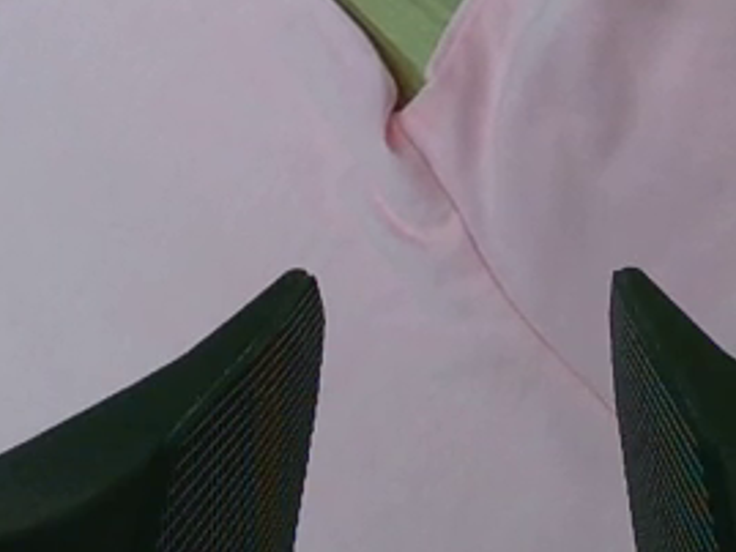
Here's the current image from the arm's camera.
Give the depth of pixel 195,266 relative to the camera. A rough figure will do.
0.34 m
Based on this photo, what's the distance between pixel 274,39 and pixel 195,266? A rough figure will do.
0.07 m
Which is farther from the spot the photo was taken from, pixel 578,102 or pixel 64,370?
pixel 64,370
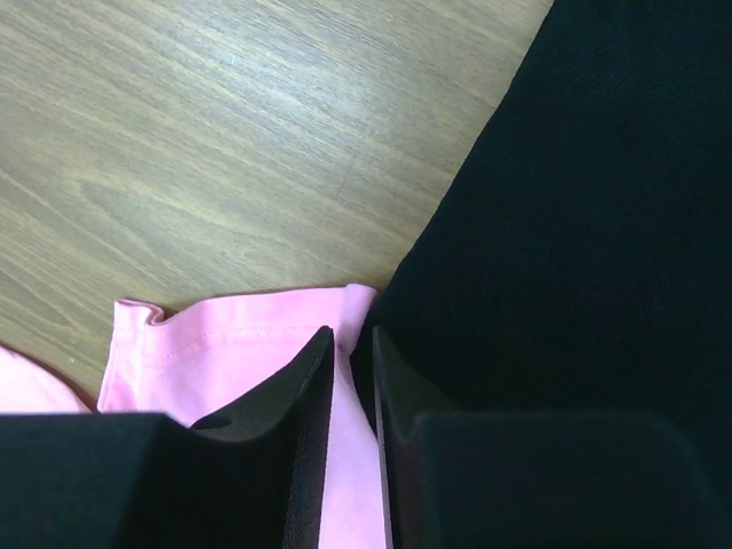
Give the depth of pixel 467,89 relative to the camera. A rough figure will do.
0.16 m
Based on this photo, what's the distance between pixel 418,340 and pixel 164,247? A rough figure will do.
0.13 m
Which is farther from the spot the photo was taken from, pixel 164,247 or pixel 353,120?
pixel 164,247
